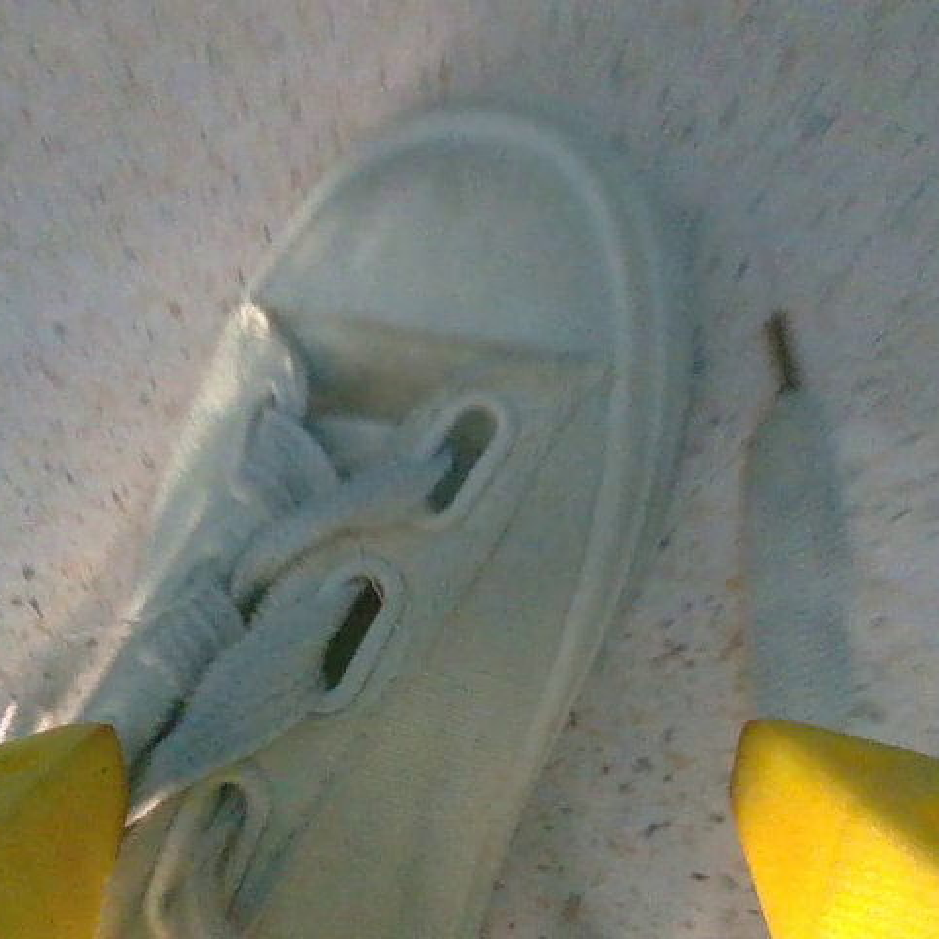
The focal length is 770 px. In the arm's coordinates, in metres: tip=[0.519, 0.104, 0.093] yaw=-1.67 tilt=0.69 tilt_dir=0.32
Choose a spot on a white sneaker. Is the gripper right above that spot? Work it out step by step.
White sneaker: at (405, 519)
Where the gripper would land: (482, 727)
Error right in the image ≈ -0.008 m
Error up in the image ≈ 0.031 m
Image right, in the arm's axes = (cos(yaw), sin(yaw)) = (cos(-1.67), sin(-1.67)) = (-0.099, -0.995)
Image up, in the arm's axes = (-sin(yaw), cos(yaw)) = (0.995, -0.099)
Move = error right × image right + error up × image up = -0.008 × (-0.099, -0.995) + 0.031 × (0.995, -0.099) = (0.032, 0.005) m
Target = tip + move = (0.519, 0.104) + (0.032, 0.005) = (0.551, 0.109) m
Distance to move = √(0.032² + 0.005²) = 0.032 m
Lined up (within 0.02 m)? 0.032 ≥ 0.02, so no
